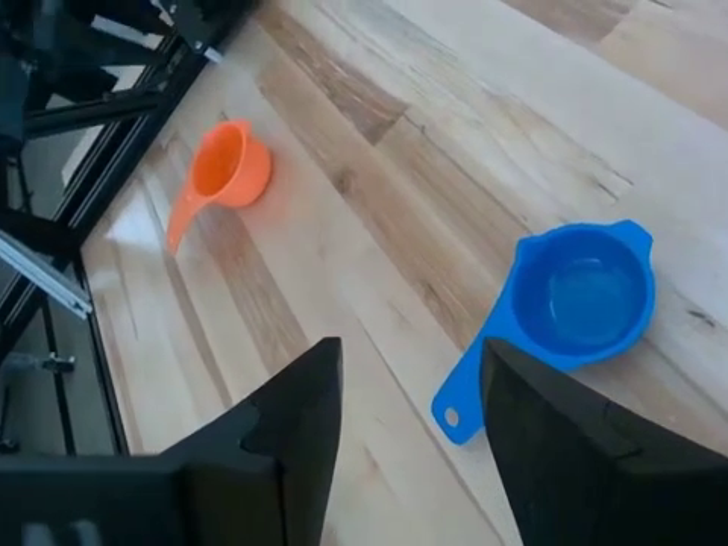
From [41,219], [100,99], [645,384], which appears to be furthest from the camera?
[41,219]

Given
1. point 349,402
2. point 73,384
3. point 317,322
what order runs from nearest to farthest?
point 349,402, point 317,322, point 73,384

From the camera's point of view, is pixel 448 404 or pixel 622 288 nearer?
pixel 622 288

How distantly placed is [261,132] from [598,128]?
0.986 ft

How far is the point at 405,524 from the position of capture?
11.24 inches

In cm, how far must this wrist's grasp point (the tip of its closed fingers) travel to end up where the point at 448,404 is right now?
16.7

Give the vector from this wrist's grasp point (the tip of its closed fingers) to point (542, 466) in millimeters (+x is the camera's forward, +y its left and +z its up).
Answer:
(-35, -16, -10)

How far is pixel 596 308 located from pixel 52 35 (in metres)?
0.367

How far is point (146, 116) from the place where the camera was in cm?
57.0

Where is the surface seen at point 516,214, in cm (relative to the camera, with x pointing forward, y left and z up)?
(29.2, -9.1, 3.5)

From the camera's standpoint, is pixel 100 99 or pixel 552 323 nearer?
pixel 552 323

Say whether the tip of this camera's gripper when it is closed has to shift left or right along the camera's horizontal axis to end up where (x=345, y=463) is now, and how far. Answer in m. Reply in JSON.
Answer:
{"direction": "left", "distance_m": 0.024}

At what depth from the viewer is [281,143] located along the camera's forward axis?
0.442m

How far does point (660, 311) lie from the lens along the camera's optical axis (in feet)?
0.771

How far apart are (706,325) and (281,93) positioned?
0.386 metres

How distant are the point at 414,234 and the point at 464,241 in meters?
0.038

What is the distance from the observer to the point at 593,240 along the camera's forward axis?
23.6 centimetres

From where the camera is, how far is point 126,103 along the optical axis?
550 millimetres

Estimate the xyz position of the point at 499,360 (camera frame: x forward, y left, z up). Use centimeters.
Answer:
(9.1, -2.5, -1.6)

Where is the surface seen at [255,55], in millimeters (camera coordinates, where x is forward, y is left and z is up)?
(503, 111, 222)

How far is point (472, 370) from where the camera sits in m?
0.253

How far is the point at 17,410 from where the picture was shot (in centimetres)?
256.1

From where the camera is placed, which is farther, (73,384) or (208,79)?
(73,384)

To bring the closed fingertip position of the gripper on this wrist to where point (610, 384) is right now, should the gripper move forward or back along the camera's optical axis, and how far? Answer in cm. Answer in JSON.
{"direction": "forward", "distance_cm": 13.1}

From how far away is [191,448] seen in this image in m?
0.061

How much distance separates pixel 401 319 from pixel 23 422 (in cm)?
289.3

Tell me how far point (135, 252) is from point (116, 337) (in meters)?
0.096
